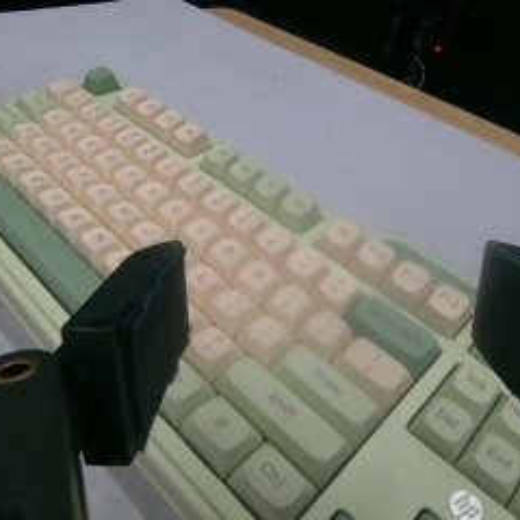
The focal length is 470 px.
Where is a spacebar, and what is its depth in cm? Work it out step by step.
Location: (59, 267)
Opposite edges: (15, 253), (47, 223)
Size in the image = sqrt((47 - 15)**2 + (253 - 223)**2) = 44 px
Physical size ~ 1.8 cm
Depth = focal length * physical size / size in the image = 470 * 1.8 / 44 = 19.2 cm
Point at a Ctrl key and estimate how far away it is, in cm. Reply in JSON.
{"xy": [269, 486], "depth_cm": 14.0}
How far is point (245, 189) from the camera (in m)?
0.245
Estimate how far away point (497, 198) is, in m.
0.344
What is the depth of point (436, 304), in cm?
19.5
